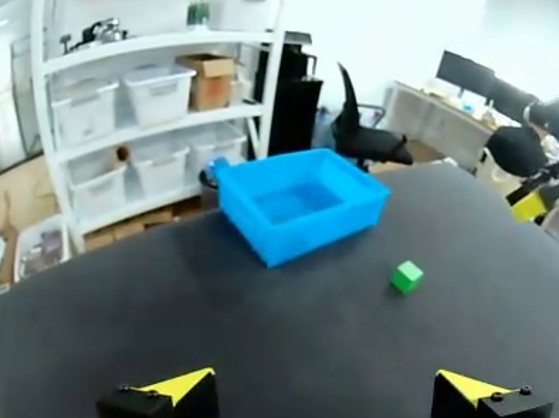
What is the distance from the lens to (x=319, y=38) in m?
2.013

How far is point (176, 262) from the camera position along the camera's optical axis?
0.389 meters

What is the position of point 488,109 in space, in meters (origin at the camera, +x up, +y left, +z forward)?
(0.993, -1.786, 2.099)

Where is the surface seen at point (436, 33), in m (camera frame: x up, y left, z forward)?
(1.964, -1.513, 2.460)

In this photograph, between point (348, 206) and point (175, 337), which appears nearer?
point (175, 337)

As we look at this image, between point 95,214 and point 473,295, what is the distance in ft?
5.247

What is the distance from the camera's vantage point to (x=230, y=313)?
1.083 feet

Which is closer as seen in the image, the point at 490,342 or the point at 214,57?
the point at 490,342

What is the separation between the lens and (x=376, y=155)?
1.592 m

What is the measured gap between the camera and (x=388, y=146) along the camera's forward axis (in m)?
1.616

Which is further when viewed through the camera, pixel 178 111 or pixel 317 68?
pixel 317 68

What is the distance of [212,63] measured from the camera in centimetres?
126.1

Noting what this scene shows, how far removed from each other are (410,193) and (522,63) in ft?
10.570

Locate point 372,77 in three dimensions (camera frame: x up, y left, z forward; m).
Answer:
(1.233, -0.782, 2.451)

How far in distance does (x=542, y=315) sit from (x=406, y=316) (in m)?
0.304

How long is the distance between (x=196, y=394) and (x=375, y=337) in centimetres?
28.7

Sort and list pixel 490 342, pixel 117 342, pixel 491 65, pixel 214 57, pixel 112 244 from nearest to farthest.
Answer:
pixel 117 342
pixel 490 342
pixel 112 244
pixel 214 57
pixel 491 65

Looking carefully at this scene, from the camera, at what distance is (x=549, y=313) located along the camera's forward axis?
14.00 inches

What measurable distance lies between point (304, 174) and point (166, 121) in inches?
38.17

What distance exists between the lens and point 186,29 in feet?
4.202

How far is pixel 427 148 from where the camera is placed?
9.689 feet

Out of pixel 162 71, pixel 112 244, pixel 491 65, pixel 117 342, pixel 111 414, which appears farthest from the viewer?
pixel 491 65

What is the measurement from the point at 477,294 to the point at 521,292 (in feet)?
0.400
